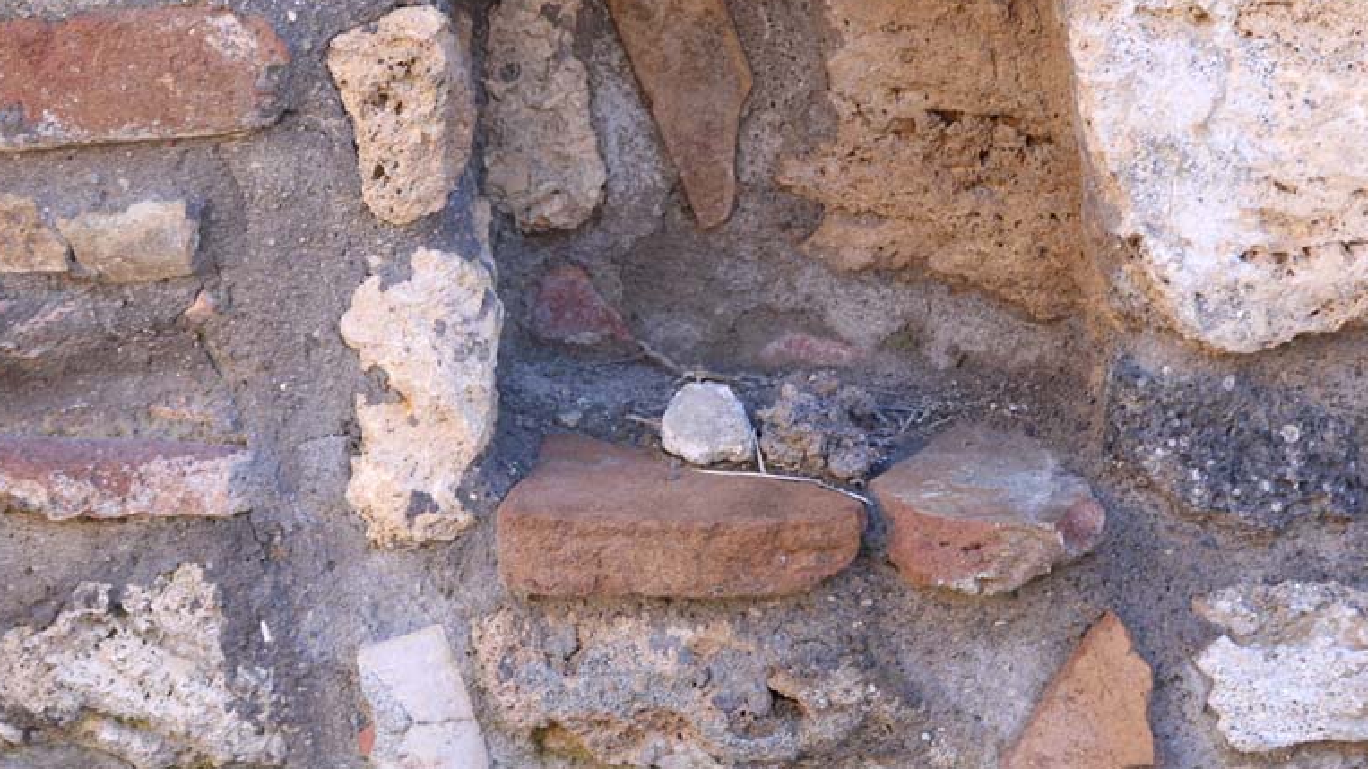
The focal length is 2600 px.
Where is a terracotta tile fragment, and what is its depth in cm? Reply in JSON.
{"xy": [666, 527], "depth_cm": 121.7}
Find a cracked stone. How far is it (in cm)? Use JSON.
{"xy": [985, 513], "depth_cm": 124.0}
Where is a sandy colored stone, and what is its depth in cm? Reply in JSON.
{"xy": [935, 83], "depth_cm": 135.9}
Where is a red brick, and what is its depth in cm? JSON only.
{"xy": [95, 77], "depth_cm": 119.8}
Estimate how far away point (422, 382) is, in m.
1.23
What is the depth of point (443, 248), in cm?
124.3
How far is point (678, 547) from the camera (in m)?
1.22
